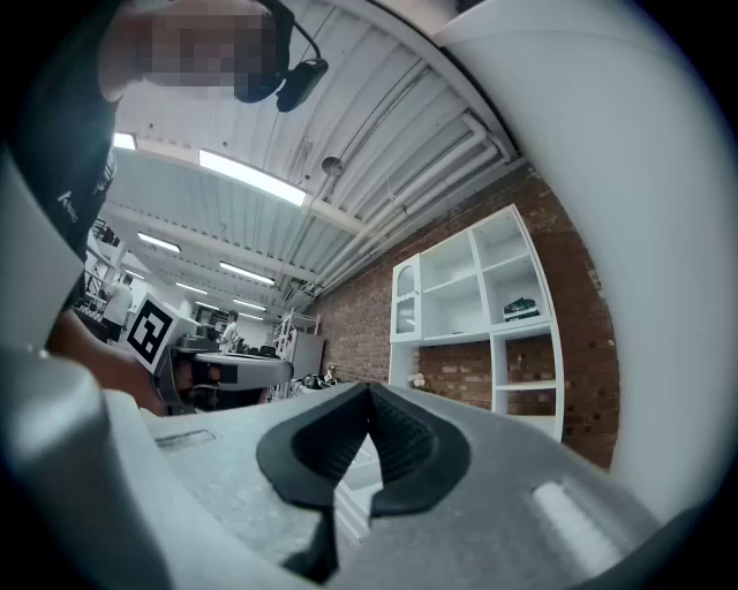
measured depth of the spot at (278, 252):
330 cm
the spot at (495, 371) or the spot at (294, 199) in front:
the spot at (495, 371)
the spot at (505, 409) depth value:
69 cm
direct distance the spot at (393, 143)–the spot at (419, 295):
149 cm
